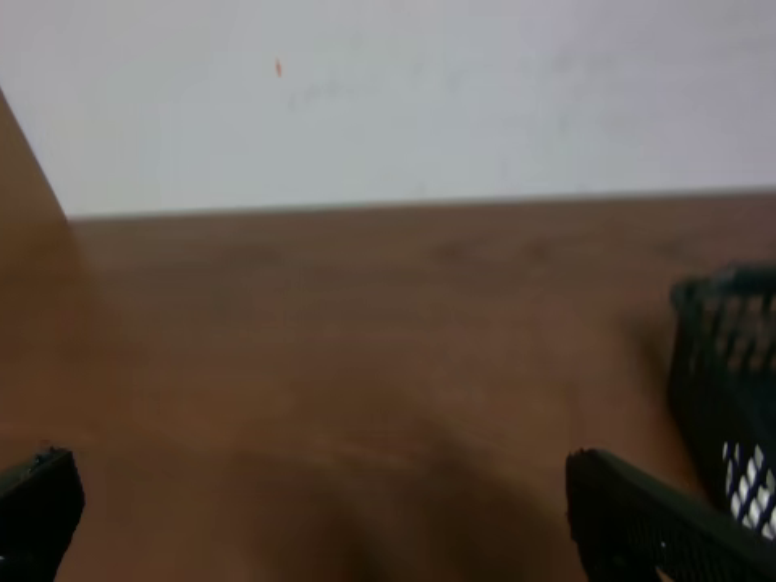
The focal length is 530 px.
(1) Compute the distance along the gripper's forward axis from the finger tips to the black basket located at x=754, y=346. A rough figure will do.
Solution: 21 cm forward.
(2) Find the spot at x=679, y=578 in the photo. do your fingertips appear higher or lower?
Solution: Higher.
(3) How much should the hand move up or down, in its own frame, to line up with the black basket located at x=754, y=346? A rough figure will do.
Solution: 11 cm down.
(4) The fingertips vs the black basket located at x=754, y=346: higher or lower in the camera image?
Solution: Lower.
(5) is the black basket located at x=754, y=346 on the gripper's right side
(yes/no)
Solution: Yes.
